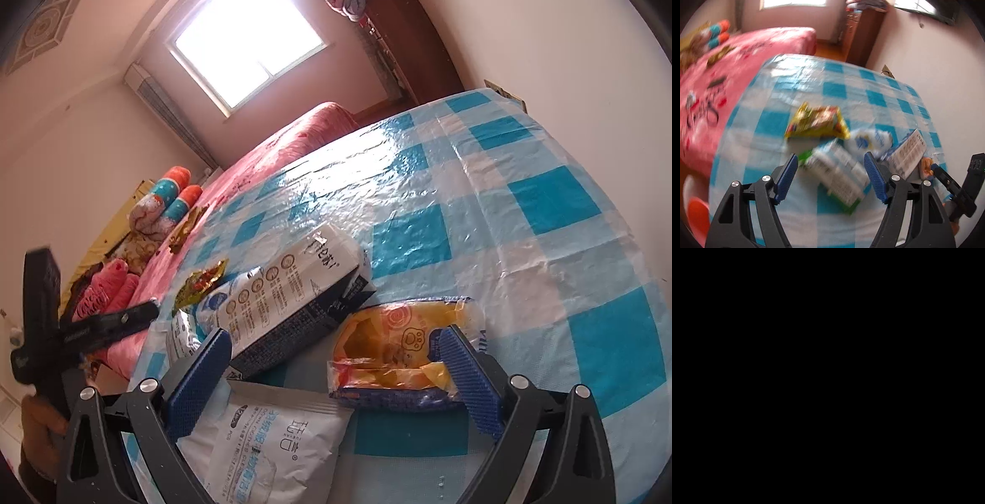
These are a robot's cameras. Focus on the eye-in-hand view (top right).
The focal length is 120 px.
Measured point to point, the white-green wipes pack near (840,177) and the white milk pouch near (868,142) are 79 mm apart.
Between the white milk pouch near (868,142) and the wooden wardrobe near (861,30), the one closer to the camera is the white milk pouch.
The maximum extent of the yellow-red snack pack near (817,122) is roughly 89 mm.
Measured from the camera, the farther of the white-green wipes pack near (840,177) and the yellow-red snack pack near (817,122) is the yellow-red snack pack.
The wooden wardrobe near (861,30) lies at a distance from the yellow-red snack pack near (817,122) of about 1534 mm.
